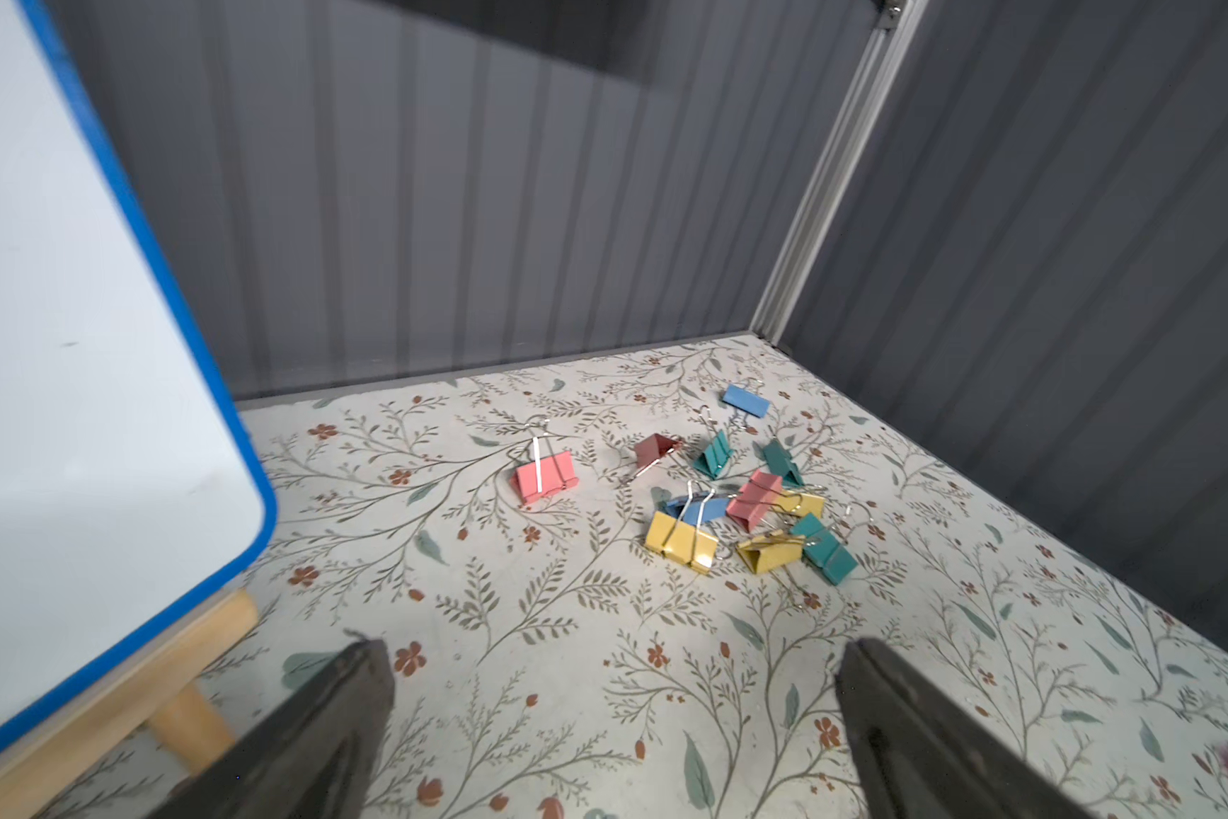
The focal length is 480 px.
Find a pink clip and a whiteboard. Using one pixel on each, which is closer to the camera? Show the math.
Pink clip: at (757, 495), depth ~ 40.0 cm
Whiteboard: at (101, 498), depth ~ 15.0 cm
Compare the depths: 15.0 < 40.0
Closer to the camera: whiteboard
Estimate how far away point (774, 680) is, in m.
0.298
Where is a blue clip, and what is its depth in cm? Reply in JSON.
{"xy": [738, 398], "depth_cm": 55.2}
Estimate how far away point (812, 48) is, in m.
0.570
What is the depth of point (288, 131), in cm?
33.2
